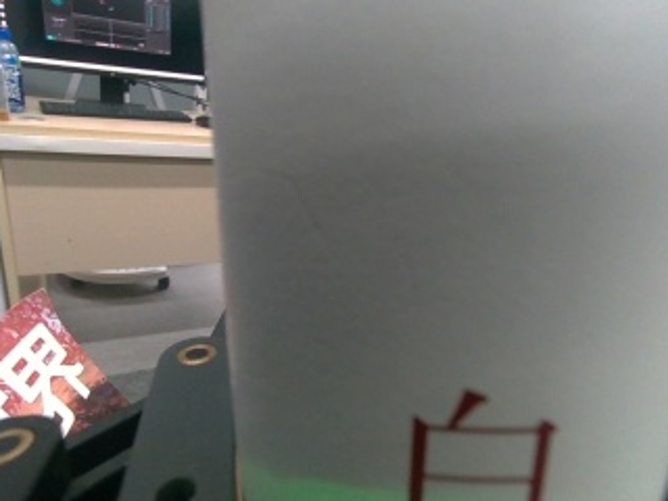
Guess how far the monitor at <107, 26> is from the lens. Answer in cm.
143.0 centimetres
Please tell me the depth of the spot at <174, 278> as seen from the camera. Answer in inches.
78.3 inches
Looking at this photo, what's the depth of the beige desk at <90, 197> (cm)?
123.5 centimetres
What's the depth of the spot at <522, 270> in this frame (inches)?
1.9 inches
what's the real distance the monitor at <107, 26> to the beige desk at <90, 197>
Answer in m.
0.605 metres
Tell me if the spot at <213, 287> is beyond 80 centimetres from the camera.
yes
